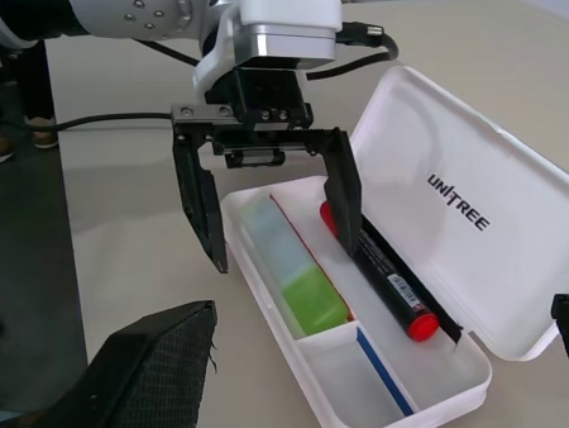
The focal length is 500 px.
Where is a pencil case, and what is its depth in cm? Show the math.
Pixel: (544, 241)
Endpoints: (285, 354), (540, 155)
Apparent size = √((540 − 285)² + (354 − 155)²) = 323 px
Real size ≈ 15.9 cm
Depth = focal length × real size / apparent size = 500 × 15.9 / 323 = 24.6 cm
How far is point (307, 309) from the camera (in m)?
0.265
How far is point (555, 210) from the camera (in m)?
0.235
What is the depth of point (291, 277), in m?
0.282
